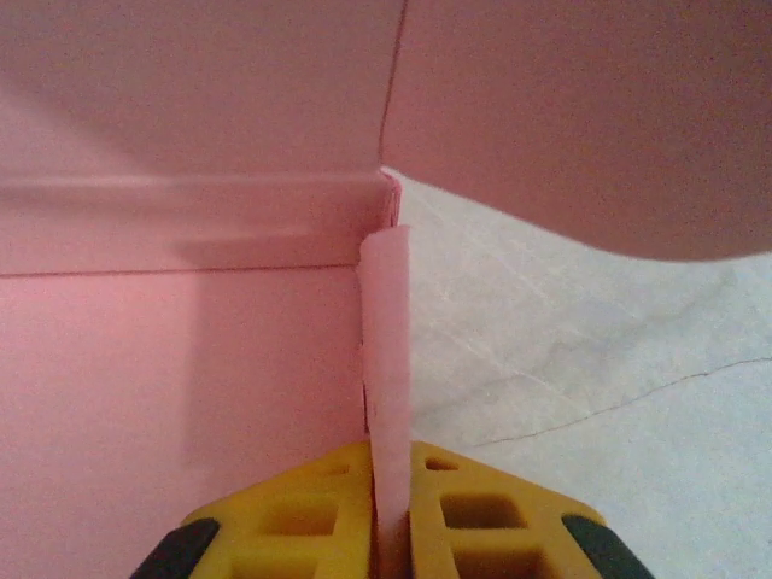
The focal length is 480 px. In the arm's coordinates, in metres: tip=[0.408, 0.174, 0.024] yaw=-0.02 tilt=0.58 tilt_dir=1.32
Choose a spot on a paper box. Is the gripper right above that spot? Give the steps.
Paper box: at (182, 386)
Spot straight below the gripper: (387, 469)
Gap right in the picture ~ -0.044 m
Gap up in the picture ~ 0.015 m
Picture right, in the arm's axes = (cos(yaw), sin(yaw)) = (cos(-0.02), sin(-0.02)) = (1.000, -0.020)
Picture up, in the arm's axes = (-sin(yaw), cos(yaw)) = (0.020, 1.000)
Move = gap right * picture right + gap up * picture up = -0.044 * (1.000, -0.020) + 0.015 * (0.020, 1.000) = (-0.044, 0.016) m
Goal = tip + move = (0.408, 0.174) + (-0.044, 0.016) = (0.364, 0.190) m
Distance to move = sqrt((-0.044)**2 + 0.016**2) = 0.047 m
Lined up (within 0.02 m)? 0.047 >= 0.02, so no
